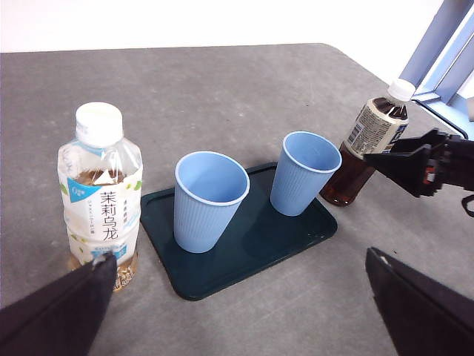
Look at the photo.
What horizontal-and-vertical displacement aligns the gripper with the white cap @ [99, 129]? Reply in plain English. The in-plane displacement between the gripper axis and the white cap @ [99, 129] amounts to 10.1cm to the left and 2.0cm up.
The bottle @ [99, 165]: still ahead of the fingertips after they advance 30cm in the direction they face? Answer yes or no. No.
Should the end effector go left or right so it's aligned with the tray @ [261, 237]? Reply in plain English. With the gripper as reference, the tray sits to the right.
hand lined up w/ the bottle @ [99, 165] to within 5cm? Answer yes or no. No.
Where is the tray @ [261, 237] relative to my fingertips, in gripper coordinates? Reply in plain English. Using the gripper's own axes, the move from the fingertips to the tray @ [261, 237] is 2.5cm to the right, 17.1cm down and 30.5cm forward.
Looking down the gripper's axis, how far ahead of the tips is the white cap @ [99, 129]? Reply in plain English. The approach-axis offset between the TCP and the white cap @ [99, 129] is 12.8cm.
